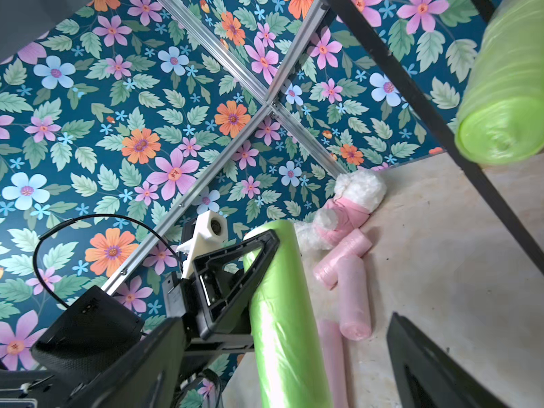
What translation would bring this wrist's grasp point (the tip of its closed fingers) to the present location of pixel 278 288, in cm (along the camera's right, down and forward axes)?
(0.1, 0.8, 7.1)

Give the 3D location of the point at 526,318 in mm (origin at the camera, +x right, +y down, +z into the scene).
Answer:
(259, 109, 225)

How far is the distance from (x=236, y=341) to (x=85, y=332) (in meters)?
0.120

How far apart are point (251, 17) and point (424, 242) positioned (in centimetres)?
62.0

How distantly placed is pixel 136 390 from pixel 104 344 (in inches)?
5.92

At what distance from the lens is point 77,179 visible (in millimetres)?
632

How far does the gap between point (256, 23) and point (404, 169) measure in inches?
20.15

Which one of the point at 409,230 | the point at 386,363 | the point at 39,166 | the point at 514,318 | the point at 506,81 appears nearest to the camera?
the point at 506,81

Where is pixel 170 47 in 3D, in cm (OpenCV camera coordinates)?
(-31.8, -45.9, 71.6)

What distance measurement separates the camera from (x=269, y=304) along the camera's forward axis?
165mm

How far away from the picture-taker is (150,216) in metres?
0.676

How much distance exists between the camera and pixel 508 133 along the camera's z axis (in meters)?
0.134

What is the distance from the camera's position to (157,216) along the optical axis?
26.84 inches

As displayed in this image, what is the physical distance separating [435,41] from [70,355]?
2.029 ft

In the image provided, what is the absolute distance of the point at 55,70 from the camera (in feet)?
2.069

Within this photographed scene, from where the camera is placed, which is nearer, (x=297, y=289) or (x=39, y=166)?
(x=297, y=289)

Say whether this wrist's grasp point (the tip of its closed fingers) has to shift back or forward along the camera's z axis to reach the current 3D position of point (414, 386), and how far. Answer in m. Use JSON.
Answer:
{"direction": "back", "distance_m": 0.018}

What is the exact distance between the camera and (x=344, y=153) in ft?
2.489

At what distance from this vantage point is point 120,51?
0.676 m

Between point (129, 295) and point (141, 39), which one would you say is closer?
point (129, 295)

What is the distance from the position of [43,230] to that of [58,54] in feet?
1.449

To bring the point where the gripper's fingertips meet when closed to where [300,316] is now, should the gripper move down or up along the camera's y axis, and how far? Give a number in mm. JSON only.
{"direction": "down", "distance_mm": 25}

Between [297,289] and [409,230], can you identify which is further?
[409,230]

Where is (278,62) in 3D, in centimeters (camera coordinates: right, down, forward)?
(2.1, -36.9, 63.1)

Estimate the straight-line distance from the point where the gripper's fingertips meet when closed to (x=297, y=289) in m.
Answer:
0.076

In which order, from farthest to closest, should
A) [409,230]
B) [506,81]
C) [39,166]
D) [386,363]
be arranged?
[39,166]
[409,230]
[386,363]
[506,81]

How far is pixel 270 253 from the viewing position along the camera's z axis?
0.569 feet
